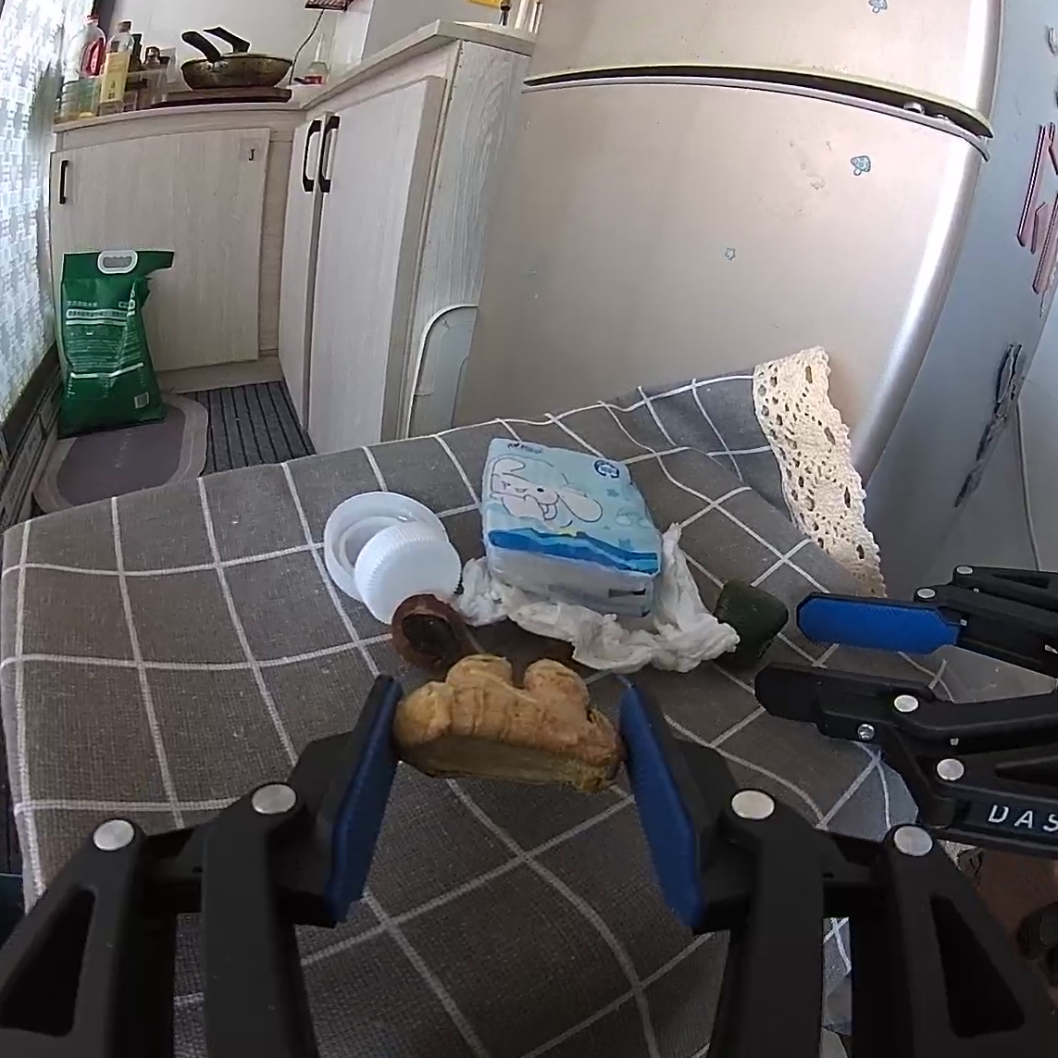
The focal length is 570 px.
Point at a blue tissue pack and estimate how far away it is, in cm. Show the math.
Position in the image: (569, 530)
Opposite edges: (482, 510), (661, 546)
Size in pixels = √((661 - 482)² + (546 - 510)²) = 183 px
Actual size ≈ 5.9 cm
Depth = focal length × actual size / size in pixels = 570 × 5.9 / 183 = 18.4 cm
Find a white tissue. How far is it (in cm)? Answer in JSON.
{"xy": [682, 635], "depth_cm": 16.6}
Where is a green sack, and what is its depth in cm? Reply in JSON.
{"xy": [111, 388], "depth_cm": 98.6}
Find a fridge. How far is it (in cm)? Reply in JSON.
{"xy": [770, 145], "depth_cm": 21.9}
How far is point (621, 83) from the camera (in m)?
0.290
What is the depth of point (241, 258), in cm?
110.3
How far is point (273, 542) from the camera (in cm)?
17.4
